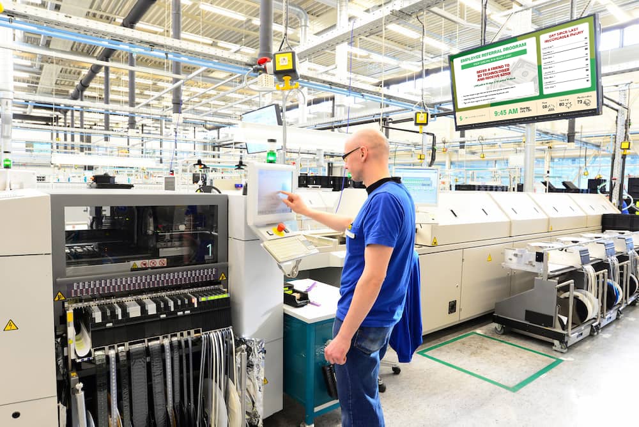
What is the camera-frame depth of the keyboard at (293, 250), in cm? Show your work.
Opposite edges: (262, 243), (318, 251)
True size across the view ≈ 25.0 cm
Size in the image = √((318 − 262)² + (251 − 243)²) = 57 px
Focal length ≈ 390 px
Depth = focal length × true size / size in the image = 390 × 25.0 / 57 = 171.1 cm
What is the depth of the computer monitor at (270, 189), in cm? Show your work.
Opposite edges: (269, 163), (269, 224)
True size across the view ≈ 28.1 cm
Size in the image = 224 − 163 = 61 px
Depth = focal length × true size / size in the image = 390 × 28.1 / 61 = 179.7 cm
